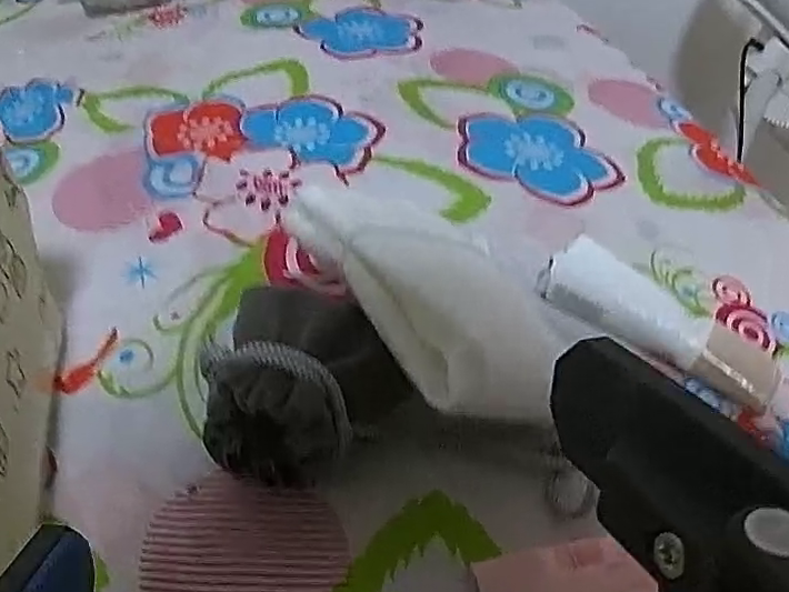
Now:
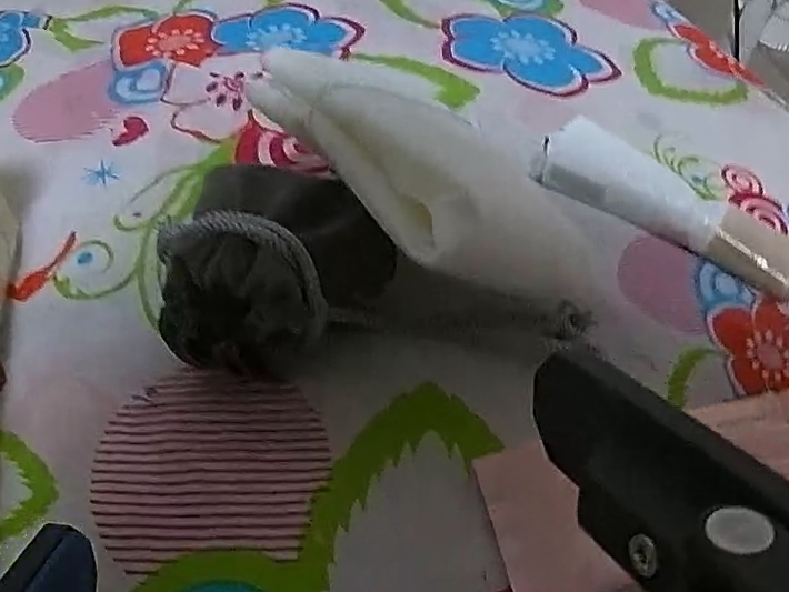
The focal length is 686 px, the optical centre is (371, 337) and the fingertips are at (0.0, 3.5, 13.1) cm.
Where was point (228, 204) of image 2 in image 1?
[266, 333]
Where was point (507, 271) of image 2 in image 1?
[508, 409]
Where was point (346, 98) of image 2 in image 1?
[374, 242]
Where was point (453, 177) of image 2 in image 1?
[467, 330]
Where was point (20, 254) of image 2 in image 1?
[65, 347]
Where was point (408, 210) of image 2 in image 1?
[426, 354]
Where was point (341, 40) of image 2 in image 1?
[363, 140]
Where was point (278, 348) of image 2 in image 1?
[309, 465]
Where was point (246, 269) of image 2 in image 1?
[284, 399]
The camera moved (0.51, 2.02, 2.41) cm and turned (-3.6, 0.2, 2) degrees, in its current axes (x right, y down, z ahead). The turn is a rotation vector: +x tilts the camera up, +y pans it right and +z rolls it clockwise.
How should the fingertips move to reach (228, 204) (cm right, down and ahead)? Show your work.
Match in image 1: (266, 333)
Lens distortion: small
Corrected for the turn = (266, 333) rotated by (3.6, -0.2, -2) degrees = (262, 294)
Parallax in y = 294 - 204 = 90 px
Pixels from centre = 294 - 337 = -43 px
Depth = (focal length * move down - pixels from centre * move ahead) / parallax = (686 * 2.02 - (-43) * 2.41) / 90 = (1385.72 - (-103.63)) / 90 = 1489.35 / 90 = 16.5 cm
Right of the camera ≈ -3.6 cm
Down from the camera ≈ -3.3 cm
From the fingertips = (right, down, depth) - fingertips = (-3.6, -3.3, 16.5) - (0.0, 3.5, 13.1) = (-3.6, -6.8, 3.4) cm
Between the fingers? no
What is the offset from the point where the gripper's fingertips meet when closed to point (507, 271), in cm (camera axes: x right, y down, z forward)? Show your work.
Match in image 1: (508, 409)
Lens distortion: small
Corrected for the turn = (508, 409) rotated by (3.6, -0.2, -2) degrees = (507, 361)
Parallax in y = 361 - 271 = 90 px
Pixels from centre = 361 - 337 = 24 px
Depth = (focal length * move down - pixels from centre * move ahead) / parallax = (686 * 2.02 - 24 * 2.41) / 90 = (1385.72 - 57.84) / 90 = 1327.88 / 90 = 14.8 cm
Right of the camera = (x - centre x) * depth / focal length = (507 - 371) * 14.8 / 686 = 2.9 cm
Down from the camera = (y - centre y) * depth / focal length = (271 - 337) * 14.8 / 686 = -1.4 cm
From the fingertips = (right, down, depth) - fingertips = (2.9, -1.4, 14.8) - (0.0, 3.5, 13.1) = (2.9, -4.9, 1.7) cm
Between the fingers? no
